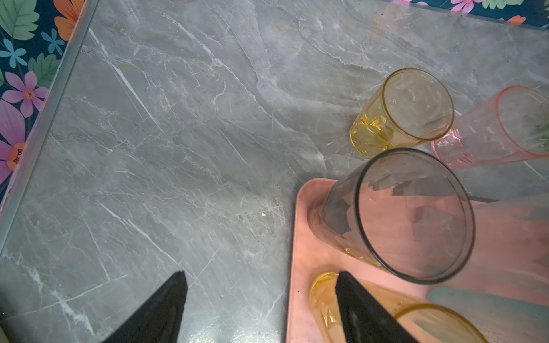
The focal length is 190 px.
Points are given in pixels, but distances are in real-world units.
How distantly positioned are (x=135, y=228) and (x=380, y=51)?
1.530 ft

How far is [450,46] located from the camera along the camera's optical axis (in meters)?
0.358

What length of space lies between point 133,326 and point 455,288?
369mm

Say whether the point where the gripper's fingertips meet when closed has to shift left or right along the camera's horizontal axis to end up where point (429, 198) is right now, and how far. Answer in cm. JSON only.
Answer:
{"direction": "right", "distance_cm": 13.0}

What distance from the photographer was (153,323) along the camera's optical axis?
6.6 centimetres

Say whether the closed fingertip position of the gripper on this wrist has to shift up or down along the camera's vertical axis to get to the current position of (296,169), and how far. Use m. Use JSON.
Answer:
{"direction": "up", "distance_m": 0.056}

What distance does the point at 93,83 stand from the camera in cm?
28.1

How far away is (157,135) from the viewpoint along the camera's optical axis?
0.892 ft

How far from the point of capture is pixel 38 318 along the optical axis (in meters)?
0.212

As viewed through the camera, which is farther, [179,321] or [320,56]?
[320,56]

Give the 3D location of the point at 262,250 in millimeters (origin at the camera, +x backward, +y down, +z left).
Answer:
(-249, 93, 2)

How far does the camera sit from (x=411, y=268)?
0.439 ft

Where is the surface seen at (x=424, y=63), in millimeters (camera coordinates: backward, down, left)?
(-344, -184, -287)

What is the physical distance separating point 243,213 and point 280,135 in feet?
0.393

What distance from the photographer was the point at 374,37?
13.66 inches

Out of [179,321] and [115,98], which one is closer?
[179,321]

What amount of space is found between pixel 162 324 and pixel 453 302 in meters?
0.354

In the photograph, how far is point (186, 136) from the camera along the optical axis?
0.902ft

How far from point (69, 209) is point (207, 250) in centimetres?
17.9

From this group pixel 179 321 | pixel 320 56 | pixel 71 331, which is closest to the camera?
pixel 179 321

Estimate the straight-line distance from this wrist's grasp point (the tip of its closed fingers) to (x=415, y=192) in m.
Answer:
0.146

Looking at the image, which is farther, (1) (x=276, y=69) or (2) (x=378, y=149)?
(1) (x=276, y=69)

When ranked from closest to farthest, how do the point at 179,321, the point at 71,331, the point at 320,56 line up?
1. the point at 179,321
2. the point at 71,331
3. the point at 320,56

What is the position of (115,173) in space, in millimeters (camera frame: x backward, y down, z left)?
(-255, 0, 196)

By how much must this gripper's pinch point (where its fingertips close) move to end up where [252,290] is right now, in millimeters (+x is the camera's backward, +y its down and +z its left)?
(-143, 84, 14)

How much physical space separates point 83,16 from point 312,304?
0.541 m

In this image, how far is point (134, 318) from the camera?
0.217ft
